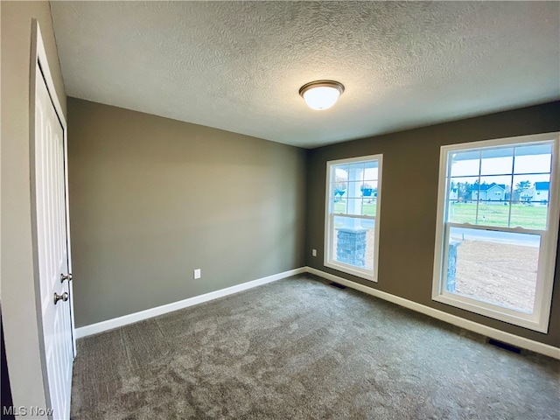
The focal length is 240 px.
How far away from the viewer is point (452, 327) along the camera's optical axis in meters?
2.77

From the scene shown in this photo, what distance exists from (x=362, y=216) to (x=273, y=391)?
2.72m

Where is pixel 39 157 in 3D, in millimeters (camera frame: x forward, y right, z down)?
(1033, -1017, -220)

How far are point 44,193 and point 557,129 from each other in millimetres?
3844

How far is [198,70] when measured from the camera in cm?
180

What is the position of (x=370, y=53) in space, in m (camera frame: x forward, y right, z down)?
(1.57, 0.58, -1.00)

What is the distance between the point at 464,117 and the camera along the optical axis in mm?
2697

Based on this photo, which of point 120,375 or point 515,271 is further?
point 515,271

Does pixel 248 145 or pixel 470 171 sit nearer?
pixel 470 171

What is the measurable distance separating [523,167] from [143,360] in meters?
4.03

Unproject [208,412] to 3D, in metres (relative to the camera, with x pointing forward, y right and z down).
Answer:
(1.65, -0.48, 1.37)

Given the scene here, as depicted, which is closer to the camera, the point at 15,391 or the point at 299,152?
the point at 15,391

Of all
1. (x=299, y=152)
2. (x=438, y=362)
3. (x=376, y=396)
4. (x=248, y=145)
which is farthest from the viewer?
(x=299, y=152)

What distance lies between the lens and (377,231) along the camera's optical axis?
3584 mm

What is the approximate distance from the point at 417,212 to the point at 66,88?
3.92m

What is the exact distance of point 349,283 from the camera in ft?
12.8

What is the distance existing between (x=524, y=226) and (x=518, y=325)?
1.00 m

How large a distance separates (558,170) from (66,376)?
4.25 metres

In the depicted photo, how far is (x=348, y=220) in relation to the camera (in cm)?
411

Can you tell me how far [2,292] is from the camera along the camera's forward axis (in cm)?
63

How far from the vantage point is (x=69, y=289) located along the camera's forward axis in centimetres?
209

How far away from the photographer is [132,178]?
2666 mm

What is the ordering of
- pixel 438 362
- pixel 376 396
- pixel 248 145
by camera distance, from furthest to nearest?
pixel 248 145 > pixel 438 362 > pixel 376 396
